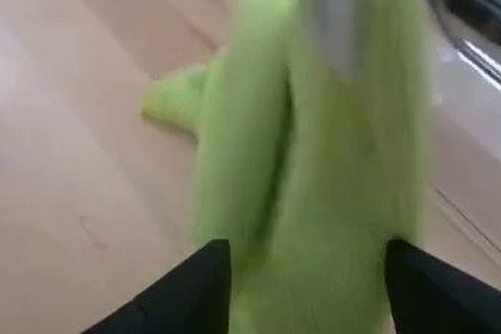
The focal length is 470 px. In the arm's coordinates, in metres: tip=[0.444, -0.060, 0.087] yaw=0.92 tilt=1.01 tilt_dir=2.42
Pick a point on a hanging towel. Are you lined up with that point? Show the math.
Hanging towel: pixel (310, 124)
Where the gripper would land if it went straight down: (312, 284)
Offset right in the picture ≈ -0.005 m
Offset up in the picture ≈ 0.026 m
Picture right, in the arm's axes = (cos(yaw), sin(yaw)) = (cos(0.92), sin(0.92)) = (0.606, 0.796)
Picture up, in the arm's axes = (-sin(yaw), cos(yaw)) = (-0.796, 0.606)
Move = offset right * picture right + offset up * picture up = -0.005 * (0.606, 0.796) + 0.026 * (-0.796, 0.606) = (-0.024, 0.012) m
New position = tip + move = (0.444, -0.060) + (-0.024, 0.012) = (0.420, -0.048) m
Length of the move = sqrt((-0.024)^2 + 0.012^2) = 0.027 m
Lined up (within 0.02 m)? 0.027 >= 0.02, so no
